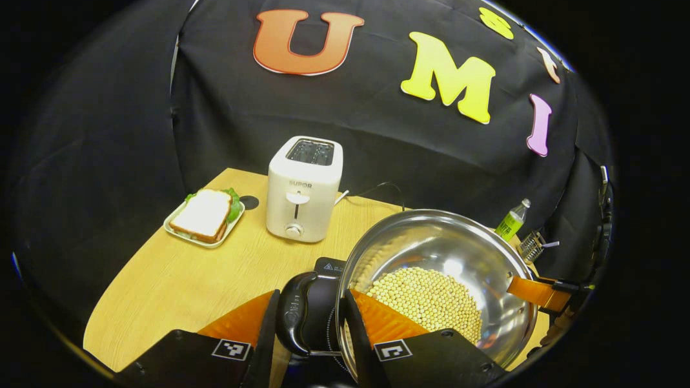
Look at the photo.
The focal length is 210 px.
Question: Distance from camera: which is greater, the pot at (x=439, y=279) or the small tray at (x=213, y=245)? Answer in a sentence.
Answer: Of the pot at (x=439, y=279) and the small tray at (x=213, y=245), the more distant from the viewpoint is the small tray.

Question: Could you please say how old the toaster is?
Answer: Can't tell from the photo.

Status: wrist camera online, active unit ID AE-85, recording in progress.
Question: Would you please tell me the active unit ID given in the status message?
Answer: The active unit ID is AE-85.

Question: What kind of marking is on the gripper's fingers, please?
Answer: Black-and-white square tags

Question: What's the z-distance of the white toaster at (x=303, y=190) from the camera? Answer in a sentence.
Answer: The distance between the lens and the white toaster at (x=303, y=190) is 0.296m.

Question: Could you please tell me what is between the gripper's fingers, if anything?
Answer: A rounded black handle is between the gripper's fingers.

